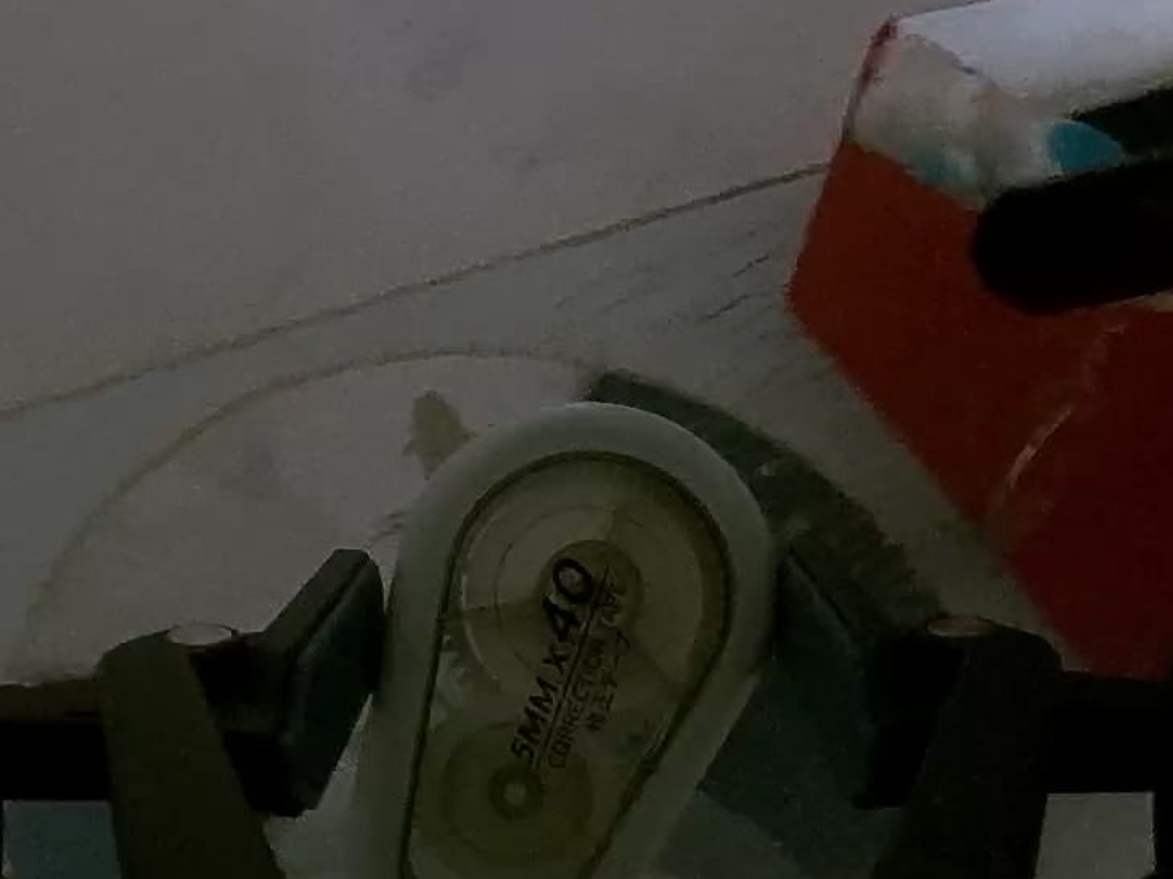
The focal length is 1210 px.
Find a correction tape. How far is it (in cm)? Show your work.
Pixel: (577, 664)
Endpoints: (386, 637), (747, 699)
Apparent size = √((747 − 386)² + (699 − 637)²) = 366 px
Real size ≈ 4.2 cm
Depth = focal length × real size ÷ apparent size = 1210 × 4.2 ÷ 366 = 13.9 cm
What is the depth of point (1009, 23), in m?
0.35
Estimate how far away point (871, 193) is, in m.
0.34
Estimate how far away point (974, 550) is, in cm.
32.2
